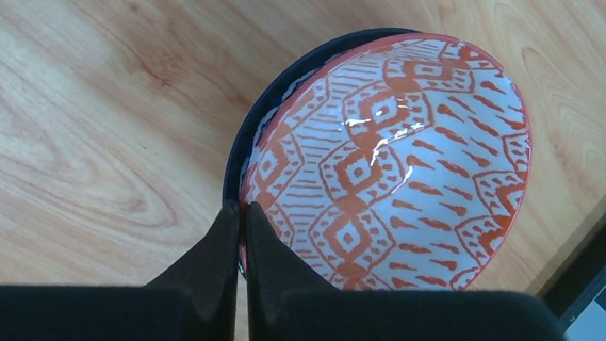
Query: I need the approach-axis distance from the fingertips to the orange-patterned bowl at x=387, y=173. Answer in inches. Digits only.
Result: 0.6
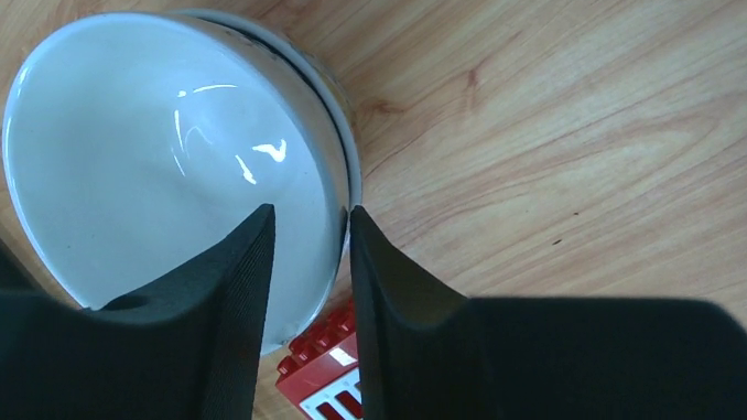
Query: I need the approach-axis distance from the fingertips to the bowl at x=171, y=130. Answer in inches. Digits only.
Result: 1.8
